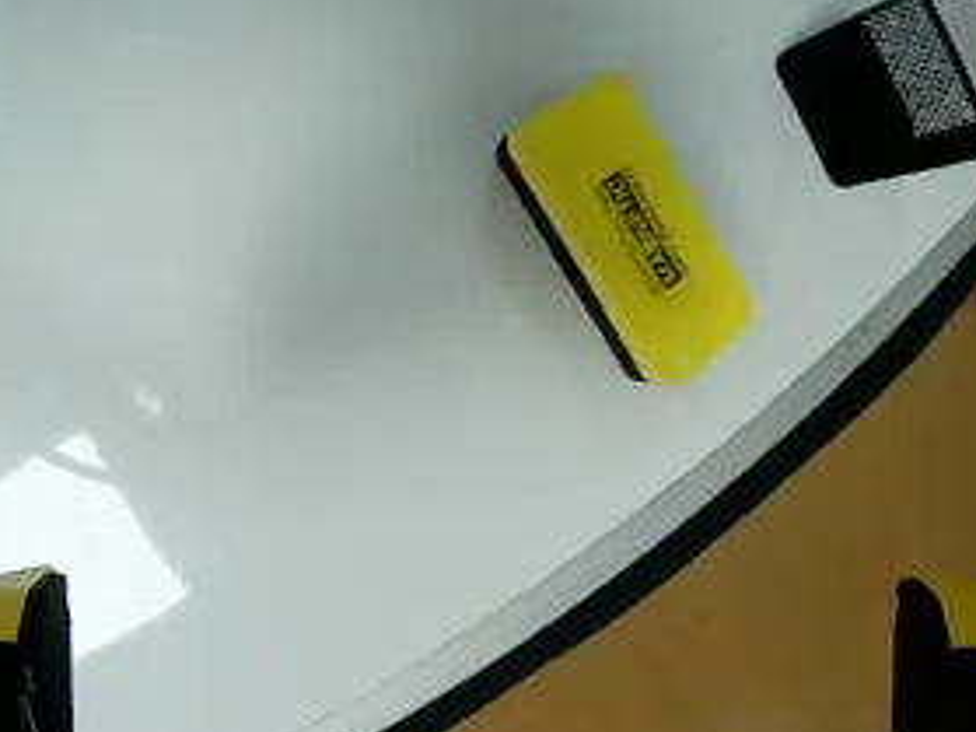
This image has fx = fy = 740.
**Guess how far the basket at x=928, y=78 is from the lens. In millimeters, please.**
The z-distance from the camera to the basket at x=928, y=78 is 248 mm.

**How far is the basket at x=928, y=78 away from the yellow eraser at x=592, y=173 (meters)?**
The yellow eraser at x=592, y=173 lies at a distance from the basket at x=928, y=78 of about 0.145 m.

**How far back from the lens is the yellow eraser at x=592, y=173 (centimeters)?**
Along the camera's viewing axis, the yellow eraser at x=592, y=173 is 25.5 cm out.

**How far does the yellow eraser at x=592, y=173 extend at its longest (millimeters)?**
The real-world length of the yellow eraser at x=592, y=173 comes to approximately 108 mm.

